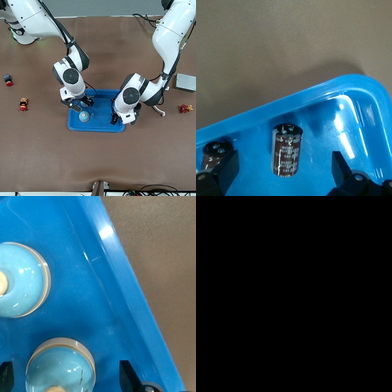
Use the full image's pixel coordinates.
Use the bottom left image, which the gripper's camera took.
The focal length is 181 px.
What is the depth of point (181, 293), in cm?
16.5
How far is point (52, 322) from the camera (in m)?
0.171
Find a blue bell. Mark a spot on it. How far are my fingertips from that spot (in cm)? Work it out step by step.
Where the fingertips would meet: pixel (66, 364), depth ≈ 16.4 cm
Blue bell: pixel (60, 378), depth ≈ 13.9 cm
Ahead = object depth − fingertip depth = 13.9 − 16.4 = -2.5 cm
Right of the fingertips ≈ -0.3 cm
Down from the fingertips ≈ 0.2 cm
Straight-line distance = √(ahead² + right² + down²) = √((-2.5)² + (-0.3)² + 0.2²) = 2.5 cm
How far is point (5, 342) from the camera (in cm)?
17.5
